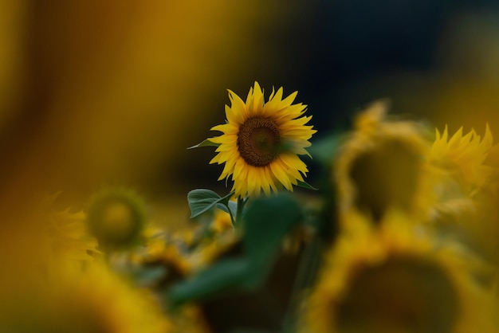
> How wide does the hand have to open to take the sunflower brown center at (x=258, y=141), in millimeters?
Roughly 80 mm.
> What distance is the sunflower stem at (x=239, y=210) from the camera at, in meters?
I'd say 1.619 m.
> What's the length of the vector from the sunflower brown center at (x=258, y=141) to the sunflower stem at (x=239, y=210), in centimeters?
Somewhere around 19.4 cm.
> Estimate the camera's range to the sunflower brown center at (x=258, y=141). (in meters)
The depth is 1.765 m.
